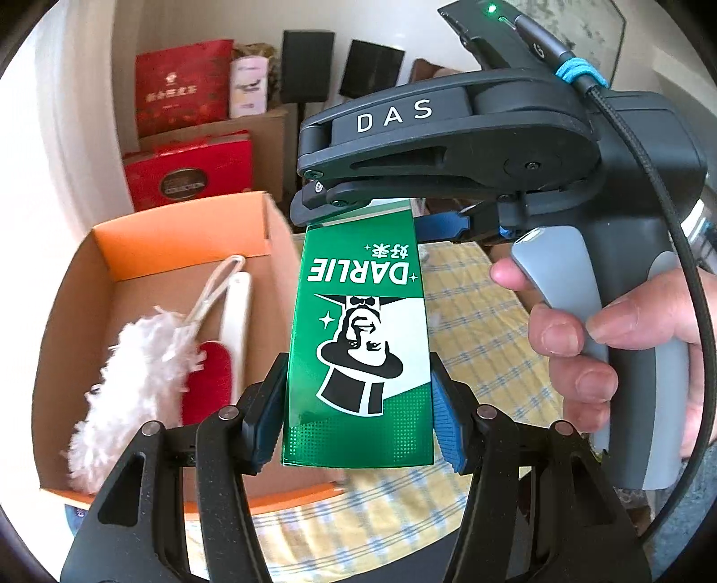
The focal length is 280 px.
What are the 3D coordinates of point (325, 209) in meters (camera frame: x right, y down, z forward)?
(-0.015, -0.038, 0.128)

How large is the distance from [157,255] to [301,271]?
0.920 feet

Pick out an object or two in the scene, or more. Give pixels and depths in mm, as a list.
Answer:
- open orange cardboard box [179,232]: 278 mm
- white fluffy duster [130,372]: 152 mm
- red lint brush [209,386]: 200 mm

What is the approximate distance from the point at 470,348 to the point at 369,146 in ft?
0.979

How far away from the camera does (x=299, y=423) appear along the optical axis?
0.093 metres

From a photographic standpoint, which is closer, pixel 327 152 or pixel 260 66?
pixel 327 152

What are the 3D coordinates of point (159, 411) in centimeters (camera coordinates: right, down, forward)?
(-14.7, 9.2, 15.3)

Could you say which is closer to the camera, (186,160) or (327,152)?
(327,152)

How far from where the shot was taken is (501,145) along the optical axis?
0.060 meters

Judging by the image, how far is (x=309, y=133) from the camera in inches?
3.21

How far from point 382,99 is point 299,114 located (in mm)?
842

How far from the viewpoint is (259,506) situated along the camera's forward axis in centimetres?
10.5

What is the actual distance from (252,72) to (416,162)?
68.8cm

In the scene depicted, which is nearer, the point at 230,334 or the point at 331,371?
the point at 331,371

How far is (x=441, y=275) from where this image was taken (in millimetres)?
390

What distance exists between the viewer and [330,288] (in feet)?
0.389

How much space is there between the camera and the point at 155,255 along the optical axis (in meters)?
0.282

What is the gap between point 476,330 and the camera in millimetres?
331
